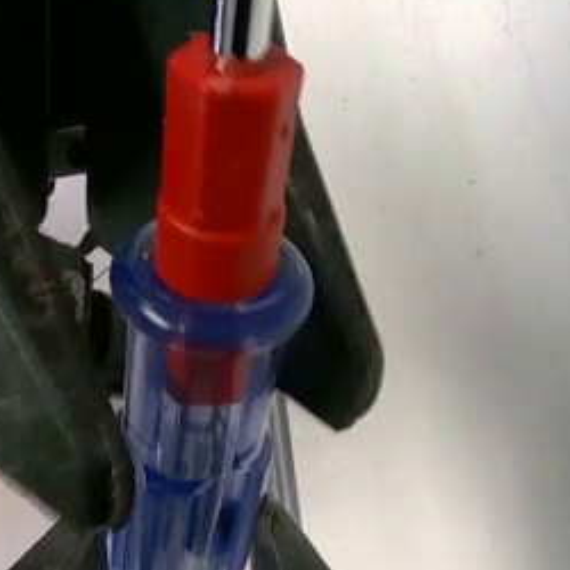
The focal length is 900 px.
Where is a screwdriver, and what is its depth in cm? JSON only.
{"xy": [213, 290], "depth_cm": 9.6}
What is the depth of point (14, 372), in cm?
10.2
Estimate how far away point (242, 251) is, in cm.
9.3
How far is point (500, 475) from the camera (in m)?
0.36
